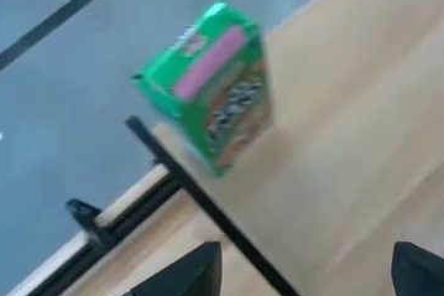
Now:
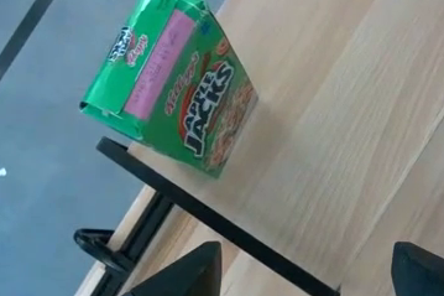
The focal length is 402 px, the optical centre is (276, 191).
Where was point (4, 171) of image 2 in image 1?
[0, 136]
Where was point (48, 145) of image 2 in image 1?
[51, 124]
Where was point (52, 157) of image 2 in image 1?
[51, 137]
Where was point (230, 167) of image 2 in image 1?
[234, 172]
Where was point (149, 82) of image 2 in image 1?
[198, 72]
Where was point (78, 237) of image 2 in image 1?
[71, 205]
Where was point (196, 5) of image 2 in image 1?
[250, 25]
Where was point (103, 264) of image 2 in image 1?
[86, 236]
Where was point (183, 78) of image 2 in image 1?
[224, 79]
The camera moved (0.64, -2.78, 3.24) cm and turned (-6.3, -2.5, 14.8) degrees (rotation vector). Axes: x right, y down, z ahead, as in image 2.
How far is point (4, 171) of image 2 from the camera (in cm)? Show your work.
Match in image 1: (0, 136)
Lens distortion: small
Without the rotation = (0, 136) rotated by (6.3, 2.5, -14.8) degrees = (12, 162)
Parallax in y = 162 - 171 = -9 px, too small to triangulate
Depth by eye ≈ 154.8 cm
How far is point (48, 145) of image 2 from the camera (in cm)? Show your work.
Match in image 1: (51, 124)
Lens distortion: small
Without the rotation = (51, 124) rotated by (6.3, 2.5, -14.8) degrees = (55, 138)
Parallax in x = 55 - 48 = 7 px, too small to triangulate
Depth by eye ≈ 152.7 cm
